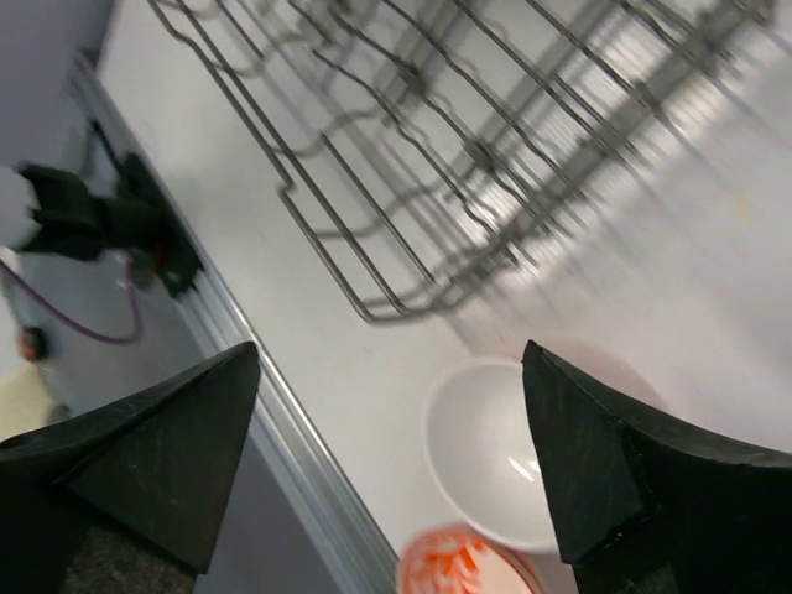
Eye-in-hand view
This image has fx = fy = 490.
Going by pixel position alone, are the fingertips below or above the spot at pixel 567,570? The fingertips appear above the spot at pixel 567,570 in the image.
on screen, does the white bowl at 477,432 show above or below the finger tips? The white bowl at 477,432 appears below the finger tips in the 2D image.
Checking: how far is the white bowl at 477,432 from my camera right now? It's about 340 millimeters away.
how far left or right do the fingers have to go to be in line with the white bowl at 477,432 Looks like 55 millimeters to the right.
